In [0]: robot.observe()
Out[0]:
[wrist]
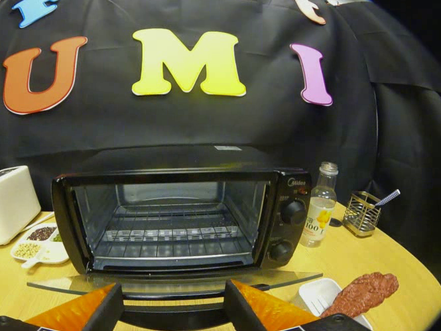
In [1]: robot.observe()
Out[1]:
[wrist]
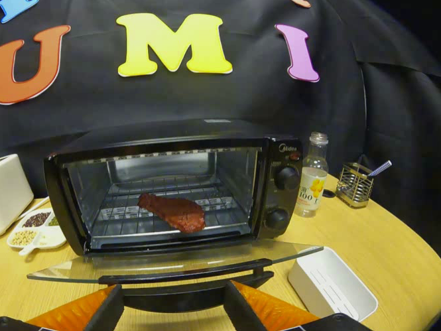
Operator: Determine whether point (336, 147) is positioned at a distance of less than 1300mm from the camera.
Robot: yes
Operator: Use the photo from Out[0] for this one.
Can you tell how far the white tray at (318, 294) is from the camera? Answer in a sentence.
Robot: The camera is separated from the white tray at (318, 294) by 219mm.
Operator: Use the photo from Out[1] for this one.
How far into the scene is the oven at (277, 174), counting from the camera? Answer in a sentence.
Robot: Relative to the camera, the oven at (277, 174) sits at a depth of 267mm.
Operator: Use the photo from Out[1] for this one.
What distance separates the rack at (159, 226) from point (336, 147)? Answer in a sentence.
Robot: The distance of the rack at (159, 226) from point (336, 147) is about 758mm.
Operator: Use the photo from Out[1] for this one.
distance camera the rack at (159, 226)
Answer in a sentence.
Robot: The z-distance from the camera to the rack at (159, 226) is 298mm.
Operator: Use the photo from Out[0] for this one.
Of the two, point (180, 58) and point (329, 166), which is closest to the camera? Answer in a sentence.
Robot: In the comparison between point (180, 58) and point (329, 166), the closer to the camera is point (329, 166).
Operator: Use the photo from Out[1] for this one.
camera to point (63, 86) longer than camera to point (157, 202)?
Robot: yes
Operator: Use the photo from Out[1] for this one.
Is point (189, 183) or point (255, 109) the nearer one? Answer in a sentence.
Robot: Of point (189, 183) and point (255, 109), the one in front from the camera's view is point (189, 183).
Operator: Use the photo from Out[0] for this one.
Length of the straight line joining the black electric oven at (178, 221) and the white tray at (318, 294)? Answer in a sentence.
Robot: The Euclidean distance from the black electric oven at (178, 221) to the white tray at (318, 294) measures 284mm.
